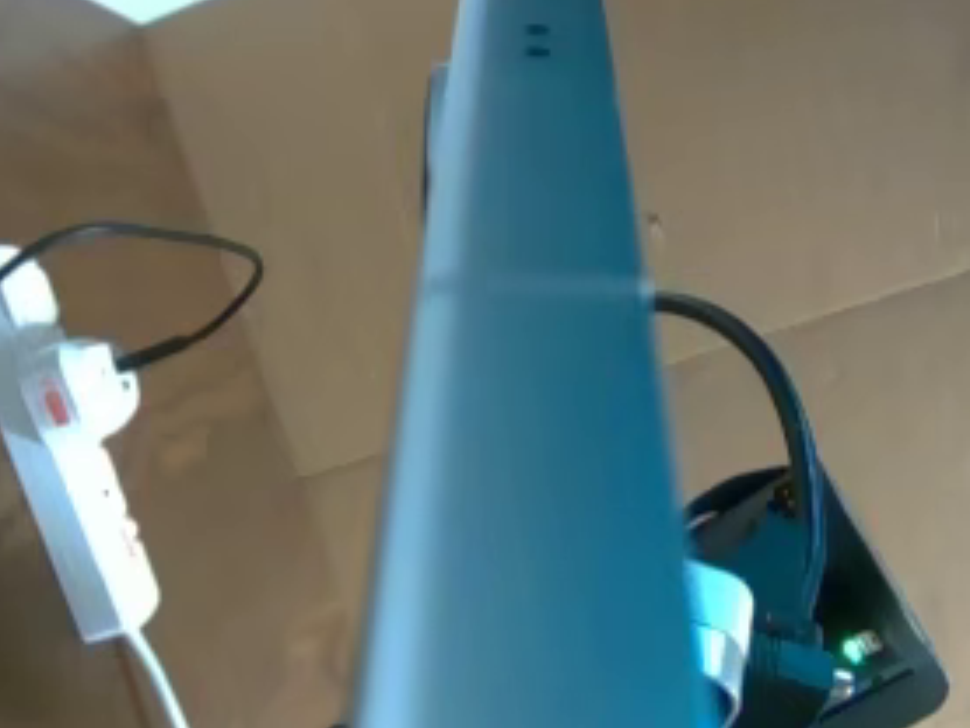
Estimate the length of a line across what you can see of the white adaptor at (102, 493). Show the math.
True size ≈ 19.4 cm
Edges: (15, 274), (151, 615)
Size in pixels = sqrt((151 - 15)^2 + (615 - 274)^2) = 367 px
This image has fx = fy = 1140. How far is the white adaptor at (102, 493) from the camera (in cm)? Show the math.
Depth = focal length * true size / size in pixels = 1140 * 19.4 / 367 = 60.3 cm
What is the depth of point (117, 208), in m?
0.812
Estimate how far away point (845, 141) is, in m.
0.896
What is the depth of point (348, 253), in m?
0.981
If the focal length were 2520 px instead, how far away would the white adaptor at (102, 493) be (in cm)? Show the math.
Depth = focal length * true size / size in pixels = 2520 * 19.4 / 367 = 133.2 cm
